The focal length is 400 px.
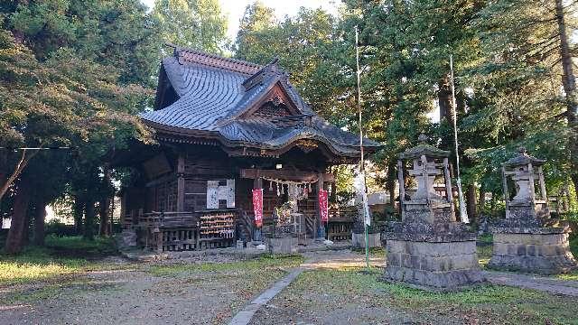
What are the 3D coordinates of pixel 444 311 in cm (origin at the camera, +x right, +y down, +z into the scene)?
(249, 239, 636)

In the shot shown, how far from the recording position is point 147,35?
21.4 metres

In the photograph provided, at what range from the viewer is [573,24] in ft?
41.4

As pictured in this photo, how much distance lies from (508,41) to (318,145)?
26.6ft

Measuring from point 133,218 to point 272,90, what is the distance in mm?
10412

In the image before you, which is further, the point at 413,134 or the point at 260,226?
the point at 413,134

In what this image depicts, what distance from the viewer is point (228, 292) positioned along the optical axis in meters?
8.38

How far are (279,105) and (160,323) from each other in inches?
600

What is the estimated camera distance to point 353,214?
19938mm

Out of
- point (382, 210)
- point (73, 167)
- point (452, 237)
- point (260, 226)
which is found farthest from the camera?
point (382, 210)

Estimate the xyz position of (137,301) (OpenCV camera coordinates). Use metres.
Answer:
(-2.95, 2.72, 7.78)

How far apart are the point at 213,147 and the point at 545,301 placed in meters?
13.9

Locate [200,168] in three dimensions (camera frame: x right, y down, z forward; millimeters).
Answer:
(-3923, 262, 17750)

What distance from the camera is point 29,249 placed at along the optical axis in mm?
17688

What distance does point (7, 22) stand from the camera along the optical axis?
600 inches

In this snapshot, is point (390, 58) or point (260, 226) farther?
point (390, 58)

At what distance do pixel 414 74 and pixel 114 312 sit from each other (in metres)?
18.5

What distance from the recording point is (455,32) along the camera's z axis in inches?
745

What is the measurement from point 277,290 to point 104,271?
697 centimetres

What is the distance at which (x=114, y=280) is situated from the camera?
10539 millimetres

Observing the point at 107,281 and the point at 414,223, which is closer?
the point at 414,223

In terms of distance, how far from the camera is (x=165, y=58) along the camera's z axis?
23.5m

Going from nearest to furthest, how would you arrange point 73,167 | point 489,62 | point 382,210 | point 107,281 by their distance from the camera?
point 107,281 < point 489,62 < point 73,167 < point 382,210
